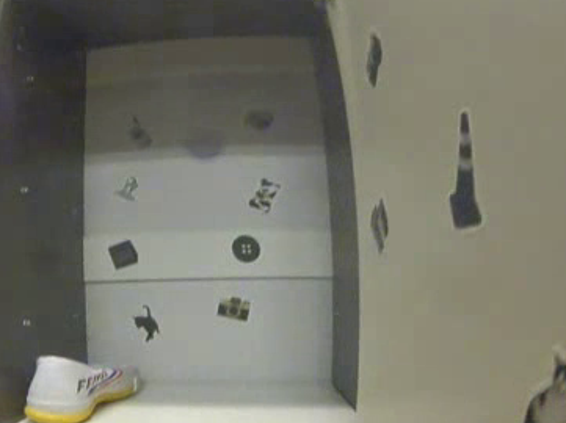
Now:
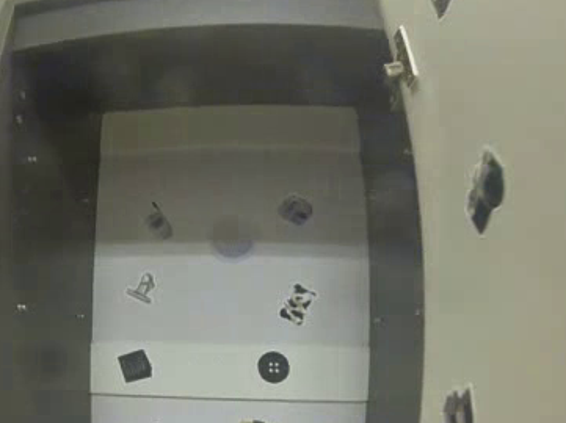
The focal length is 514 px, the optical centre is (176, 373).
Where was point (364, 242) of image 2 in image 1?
[320, 142]
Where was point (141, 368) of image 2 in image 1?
[129, 256]
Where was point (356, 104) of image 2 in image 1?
[308, 34]
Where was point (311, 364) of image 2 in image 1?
[279, 245]
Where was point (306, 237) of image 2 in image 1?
[269, 140]
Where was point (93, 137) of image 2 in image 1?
[80, 69]
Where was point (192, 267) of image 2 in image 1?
[170, 169]
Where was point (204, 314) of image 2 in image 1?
[183, 207]
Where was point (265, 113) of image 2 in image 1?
[230, 43]
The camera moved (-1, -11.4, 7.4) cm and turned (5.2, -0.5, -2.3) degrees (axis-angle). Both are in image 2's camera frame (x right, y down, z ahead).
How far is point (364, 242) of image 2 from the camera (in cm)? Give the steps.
Match in image 1: (320, 142)
Lens distortion: too large to triangulate
Depth ≈ 59.2 cm
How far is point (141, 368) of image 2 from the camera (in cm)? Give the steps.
Match in image 1: (129, 256)
Lens distortion: too large to triangulate
Depth ≈ 63.4 cm
